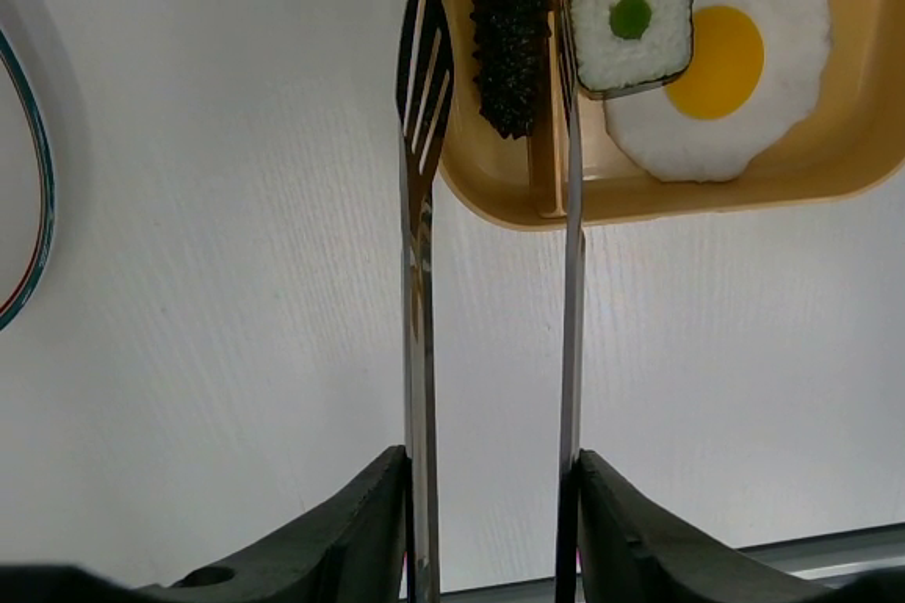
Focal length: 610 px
In order to align with the round white plate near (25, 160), should the arm translate left or right?

Left, that's it.

Could you estimate how far the food near (631, 43) is from the camera in cm?

The depth is 21.3 centimeters.

If the jaws kept going straight ahead, would they pass within 3.2 centimeters of the food near (631, 43)? Return a boolean.

False

How far does the hand need to go straight ahead to be even with the round white plate in cm?

13.5 centimeters in the pointing direction.

